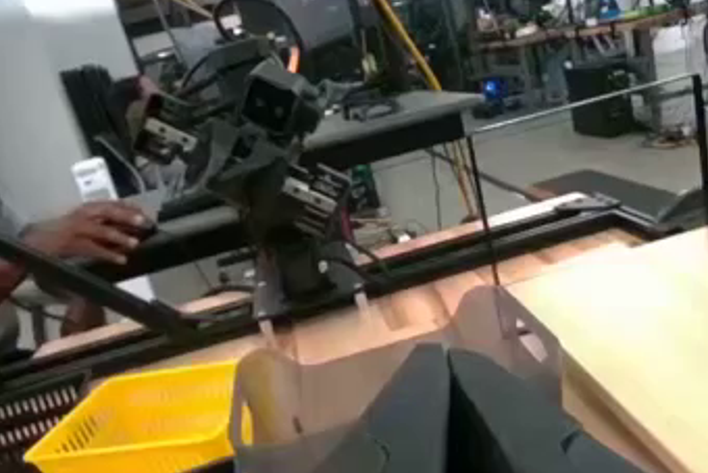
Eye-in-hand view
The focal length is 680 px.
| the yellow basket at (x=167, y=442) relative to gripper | 6.1 in to the left, 8.4 in down, 10.6 in forward |
